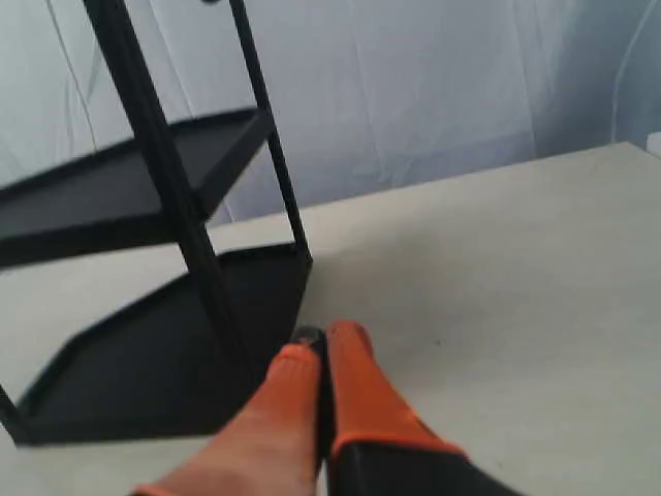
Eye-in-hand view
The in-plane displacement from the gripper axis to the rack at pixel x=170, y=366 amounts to 13.2 cm to the left and 19.4 cm down.
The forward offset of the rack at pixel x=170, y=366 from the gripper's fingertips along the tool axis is 27.1 cm.
